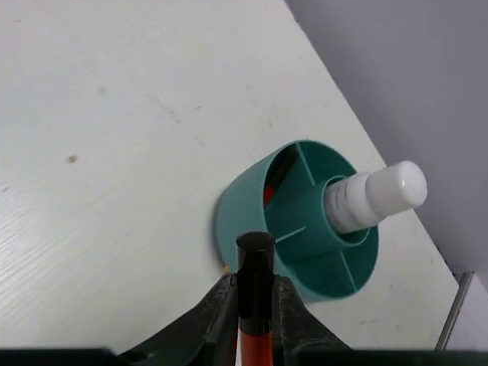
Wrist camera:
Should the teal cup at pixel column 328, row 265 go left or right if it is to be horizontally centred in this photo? left
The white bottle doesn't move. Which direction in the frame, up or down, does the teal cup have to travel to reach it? up
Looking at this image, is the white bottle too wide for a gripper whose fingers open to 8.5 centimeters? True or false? false
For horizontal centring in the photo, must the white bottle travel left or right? left
